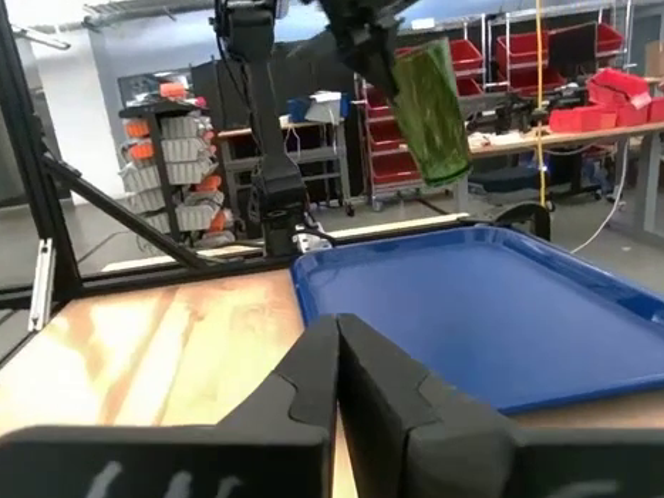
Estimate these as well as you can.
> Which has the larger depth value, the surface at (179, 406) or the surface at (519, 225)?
the surface at (519, 225)
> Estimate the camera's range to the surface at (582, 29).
about 3.60 m
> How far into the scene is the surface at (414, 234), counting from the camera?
about 0.82 m
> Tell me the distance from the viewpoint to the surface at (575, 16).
about 4.36 m
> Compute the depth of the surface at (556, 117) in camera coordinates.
about 2.63 m
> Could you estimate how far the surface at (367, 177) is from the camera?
about 4.14 m
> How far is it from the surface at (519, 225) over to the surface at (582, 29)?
about 3.57 m
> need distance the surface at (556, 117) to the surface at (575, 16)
about 2.42 m
